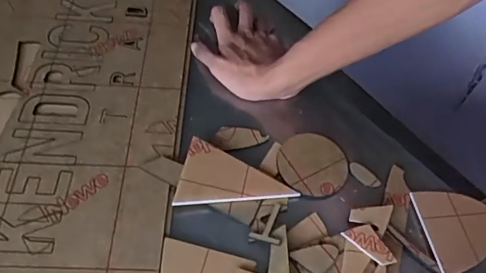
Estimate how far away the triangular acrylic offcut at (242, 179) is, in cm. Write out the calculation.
Opposite edges: (171, 203), (300, 194)
True span ≈ 12.3 cm
Apparent span = sqrt((300 - 171)^2 + (203 - 194)^2) = 129 px
Focal length ≈ 440 px
Depth = focal length * true span / apparent span = 440 * 12.3 / 129 = 42.0 cm
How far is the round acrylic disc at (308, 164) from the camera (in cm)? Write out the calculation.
Opposite edges: (277, 164), (348, 164)
True span ≈ 7.2 cm
Apparent span = 348 - 277 = 71 px
Depth = focal length * true span / apparent span = 440 * 7.2 / 71 = 44.6 cm
